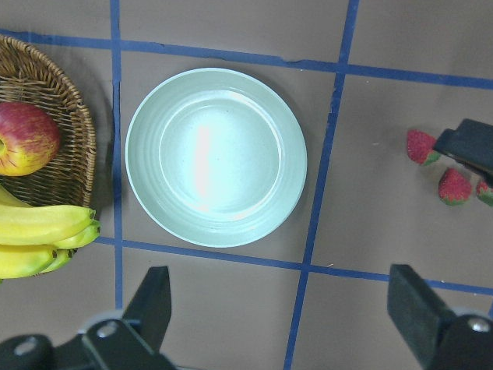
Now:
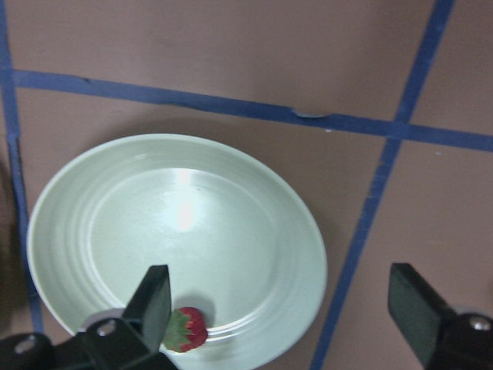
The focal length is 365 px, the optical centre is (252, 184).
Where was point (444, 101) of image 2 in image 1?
[368, 48]
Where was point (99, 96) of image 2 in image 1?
[169, 55]
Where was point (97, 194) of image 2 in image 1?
[166, 114]
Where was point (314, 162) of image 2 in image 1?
[295, 90]
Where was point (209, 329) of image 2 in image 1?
[236, 213]
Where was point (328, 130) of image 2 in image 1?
[301, 69]
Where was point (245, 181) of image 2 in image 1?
[255, 102]
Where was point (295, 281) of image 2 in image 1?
[288, 173]
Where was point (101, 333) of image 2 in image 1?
on the gripper
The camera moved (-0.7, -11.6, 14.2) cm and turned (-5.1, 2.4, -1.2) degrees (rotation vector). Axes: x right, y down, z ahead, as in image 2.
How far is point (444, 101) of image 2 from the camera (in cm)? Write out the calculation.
Match in image 1: (368, 48)
Lens distortion: small
Without the rotation = (368, 48) rotated by (5.1, -2.4, 1.2) degrees = (359, 14)
Shift in y = 14 - 101 = -87 px
Pixels from centre = 14 - 184 = -170 px
Depth = (focal length * move down - pixels from centre * move ahead) / shift = (365 * (-11.6) - (-170) * 14.2) / (-87) = (-4234 - (-2414)) / (-87) = -1820 / (-87) = 20.9 cm
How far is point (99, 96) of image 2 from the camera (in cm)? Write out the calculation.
Match in image 1: (169, 55)
Lens distortion: small
Without the rotation = (169, 55) rotated by (5.1, -2.4, 1.2) degrees = (153, 14)
Shift in y = 14 - 96 = -82 px
Pixels from centre = 14 - 184 = -170 px
Depth = (focal length * move down - pixels from centre * move ahead) / shift = (365 * (-11.6) - (-170) * 14.2) / (-82) = (-4234 - (-2414)) / (-82) = -1820 / (-82) = 22.2 cm
